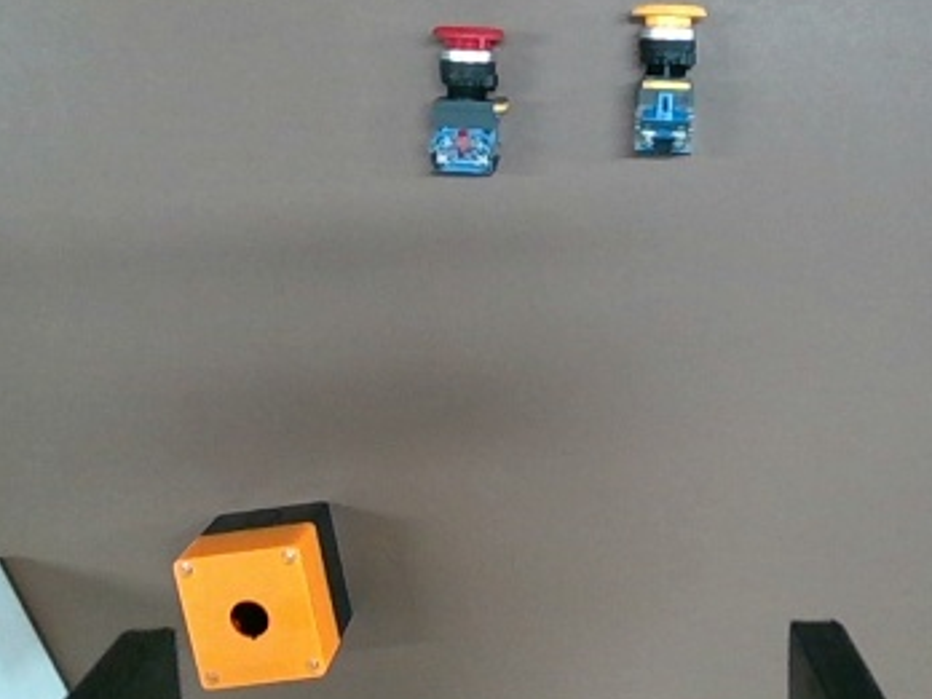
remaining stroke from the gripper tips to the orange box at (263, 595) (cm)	37.9
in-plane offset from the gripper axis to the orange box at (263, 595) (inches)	left 5.6, down 6.4
